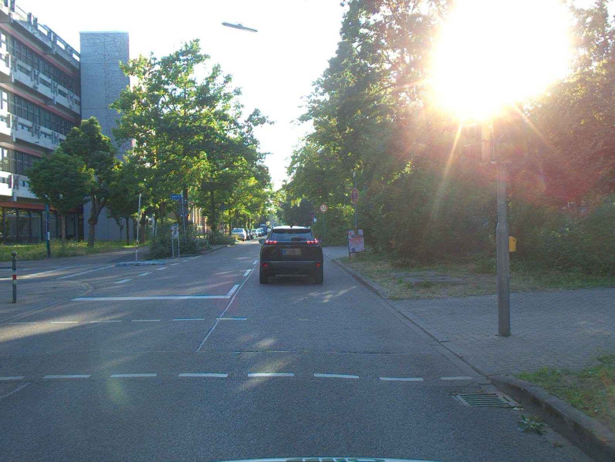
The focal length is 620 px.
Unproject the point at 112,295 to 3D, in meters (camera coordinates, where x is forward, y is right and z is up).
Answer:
(14.67, -4.62, -1.47)

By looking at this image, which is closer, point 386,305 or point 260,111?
point 386,305

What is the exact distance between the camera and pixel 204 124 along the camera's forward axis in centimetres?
4330

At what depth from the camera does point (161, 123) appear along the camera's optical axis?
3713 cm

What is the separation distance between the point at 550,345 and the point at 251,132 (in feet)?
114

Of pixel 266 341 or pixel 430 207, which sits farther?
pixel 430 207

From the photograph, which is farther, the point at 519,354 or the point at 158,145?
the point at 158,145

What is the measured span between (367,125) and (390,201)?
529 centimetres

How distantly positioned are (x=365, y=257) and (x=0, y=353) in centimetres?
1836

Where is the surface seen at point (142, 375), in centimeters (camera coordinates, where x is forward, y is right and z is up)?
(656, -175, -145)

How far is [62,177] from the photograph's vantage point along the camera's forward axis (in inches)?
1362

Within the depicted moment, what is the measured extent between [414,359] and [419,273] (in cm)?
944

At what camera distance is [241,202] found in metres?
71.1

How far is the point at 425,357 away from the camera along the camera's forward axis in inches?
304

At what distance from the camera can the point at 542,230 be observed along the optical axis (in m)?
16.4

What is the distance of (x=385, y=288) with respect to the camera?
15.1m

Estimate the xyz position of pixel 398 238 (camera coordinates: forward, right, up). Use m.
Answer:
(20.41, 2.97, -0.22)

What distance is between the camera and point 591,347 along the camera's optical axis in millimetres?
7586

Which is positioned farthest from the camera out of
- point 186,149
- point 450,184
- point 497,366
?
point 186,149

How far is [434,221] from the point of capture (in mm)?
21030

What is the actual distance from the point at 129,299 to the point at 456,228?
14.3 m

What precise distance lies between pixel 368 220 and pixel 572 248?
11.4m

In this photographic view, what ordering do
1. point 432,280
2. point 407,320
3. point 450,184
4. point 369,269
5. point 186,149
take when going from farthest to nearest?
point 186,149 → point 369,269 → point 450,184 → point 432,280 → point 407,320
